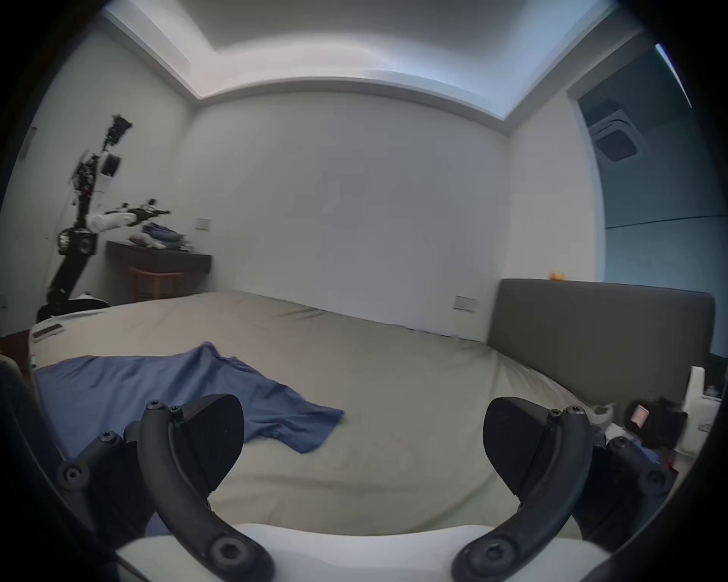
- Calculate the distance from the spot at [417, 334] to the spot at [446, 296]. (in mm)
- 366 millimeters
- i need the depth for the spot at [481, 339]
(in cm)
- 147.9 centimeters
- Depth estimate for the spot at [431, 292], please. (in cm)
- 146.9 centimeters
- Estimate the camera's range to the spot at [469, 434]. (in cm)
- 40.1 centimeters
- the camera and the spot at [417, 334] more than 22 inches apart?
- yes
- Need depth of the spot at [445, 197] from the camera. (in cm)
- 141.5 centimeters
